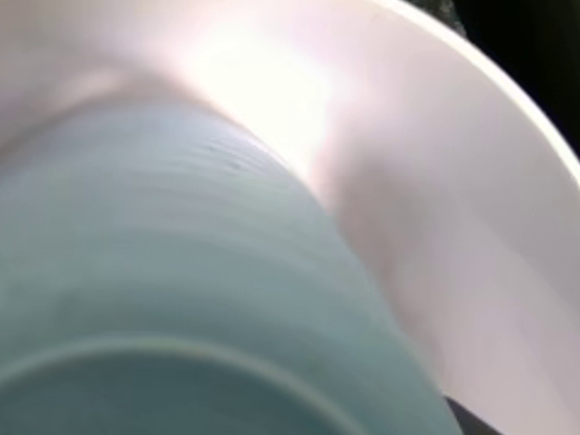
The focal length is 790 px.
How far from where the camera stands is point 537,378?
4.89 inches

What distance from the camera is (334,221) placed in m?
0.143

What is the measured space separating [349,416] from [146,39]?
2.24 inches

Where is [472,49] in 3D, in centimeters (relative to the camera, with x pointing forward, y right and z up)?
(9.9, 2.1, 2.0)

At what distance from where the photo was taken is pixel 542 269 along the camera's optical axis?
0.377 feet

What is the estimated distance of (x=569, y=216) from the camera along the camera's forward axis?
0.352 ft

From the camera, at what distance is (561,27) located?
0.141 metres

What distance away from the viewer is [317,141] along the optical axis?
0.131 meters

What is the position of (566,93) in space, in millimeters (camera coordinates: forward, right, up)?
(145, 46, 22)

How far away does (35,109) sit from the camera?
103 millimetres

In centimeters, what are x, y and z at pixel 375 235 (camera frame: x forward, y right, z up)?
(14.1, 1.4, -0.3)

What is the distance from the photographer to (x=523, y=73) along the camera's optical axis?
0.480ft

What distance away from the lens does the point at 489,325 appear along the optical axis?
13.1 cm
